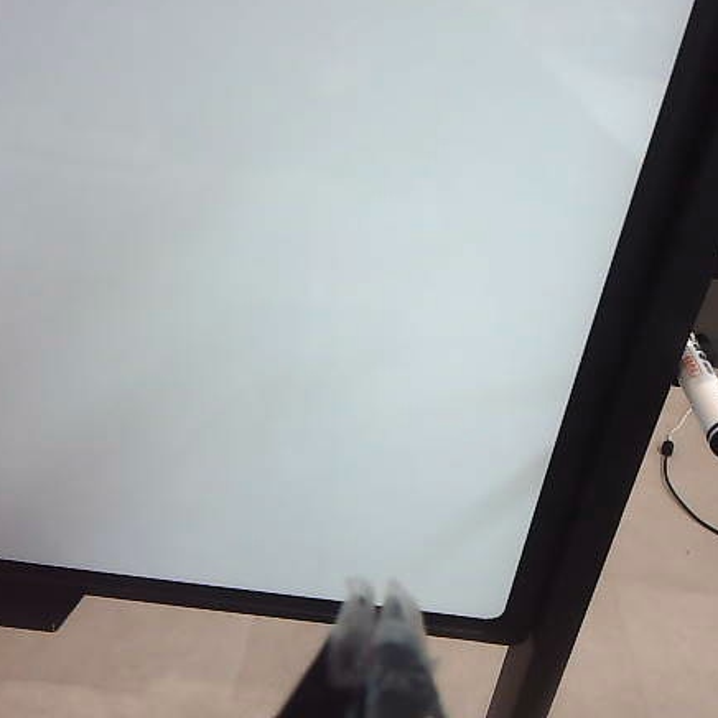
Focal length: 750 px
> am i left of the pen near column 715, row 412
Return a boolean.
True
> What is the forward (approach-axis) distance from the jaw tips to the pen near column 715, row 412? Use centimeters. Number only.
17.0
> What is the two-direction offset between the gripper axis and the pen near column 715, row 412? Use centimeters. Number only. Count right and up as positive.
11.0, -10.1
